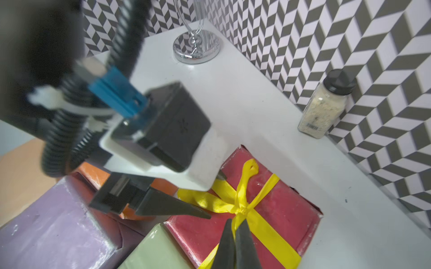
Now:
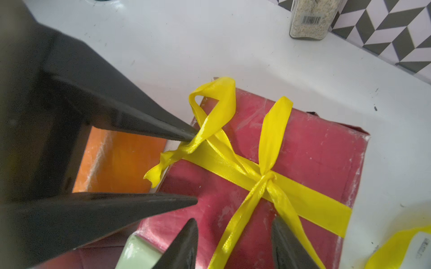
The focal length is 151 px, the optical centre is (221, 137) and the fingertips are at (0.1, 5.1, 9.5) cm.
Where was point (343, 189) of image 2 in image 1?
[298, 243]
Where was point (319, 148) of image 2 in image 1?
[290, 211]
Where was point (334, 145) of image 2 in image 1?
[297, 212]
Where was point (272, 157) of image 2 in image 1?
[257, 202]
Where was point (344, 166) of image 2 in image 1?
[303, 228]
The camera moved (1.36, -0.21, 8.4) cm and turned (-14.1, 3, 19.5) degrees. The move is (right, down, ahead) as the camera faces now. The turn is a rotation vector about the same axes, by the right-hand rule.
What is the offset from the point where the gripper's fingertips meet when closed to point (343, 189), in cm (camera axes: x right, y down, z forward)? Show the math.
Match in image 1: (298, 243)
Lens distortion: small
Corrected for the turn = (298, 243) rotated by (14.1, -3, -19.5) degrees = (302, 168)
Shift in x = 302 - 343 = -41 px
Pixels from centre = 302 - 221 = 81 px
Depth = (focal length * move right - pixels from centre * move ahead) / shift = (151 * 1.36 - 81 * 8.4) / (-41) = (205.36 - 680.4) / (-41) = -475.04 / (-41) = 11.6 cm
Right of the camera ≈ 9.3 cm
Down from the camera ≈ 3.7 cm
Offset = (right, down, depth) - fingertips = (9.3, 3.7, 11.6) - (0.1, 5.1, 9.5) = (9.2, -1.4, 2.1) cm
Is that point where the fingertips would close? no
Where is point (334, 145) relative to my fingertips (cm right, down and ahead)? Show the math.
Match in image 1: (297, 212)
Lens distortion: small
Corrected for the turn = (297, 212) rotated by (14.1, -3, -19.5) degrees = (296, 144)
Shift in x = 296 - 334 = -38 px
Pixels from centre = 296 - 221 = 75 px
Depth = (focal length * move right - pixels from centre * move ahead) / shift = (151 * 1.36 - 75 * 8.4) / (-38) = (205.36 - 630) / (-38) = -424.64 / (-38) = 11.2 cm
Right of the camera = (x - centre x) * depth / focal length = (334 - 221) * 11.2 / 151 = 8.4 cm
Down from the camera = (y - centre y) * depth / focal length = (145 - 137) * 11.2 / 151 = 0.6 cm
Offset = (right, down, depth) - fingertips = (8.4, 0.6, 11.2) - (0.1, 5.1, 9.5) = (8.3, -4.5, 1.7) cm
Is that point where the fingertips would close? no
